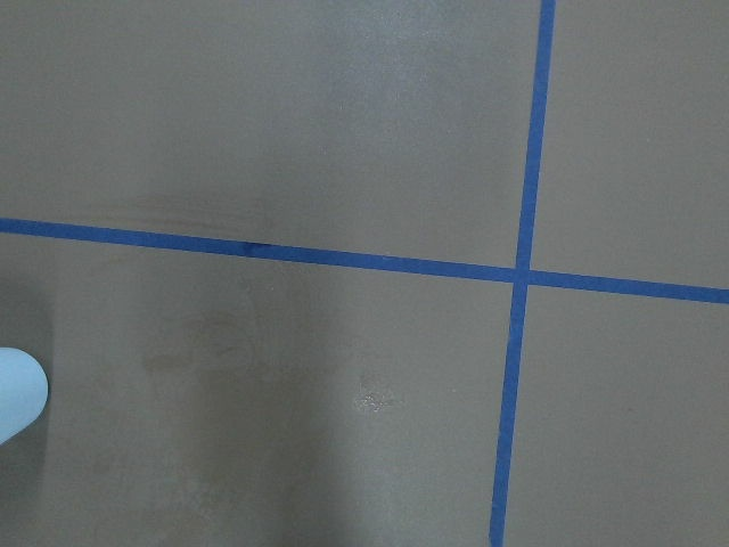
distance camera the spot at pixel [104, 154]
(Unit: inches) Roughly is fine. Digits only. 14
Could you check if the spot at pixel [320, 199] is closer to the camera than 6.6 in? no
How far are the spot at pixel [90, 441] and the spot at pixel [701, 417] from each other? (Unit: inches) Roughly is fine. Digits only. 17
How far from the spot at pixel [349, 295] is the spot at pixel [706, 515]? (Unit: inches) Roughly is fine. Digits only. 11
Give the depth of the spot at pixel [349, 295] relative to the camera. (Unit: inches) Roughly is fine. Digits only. 14
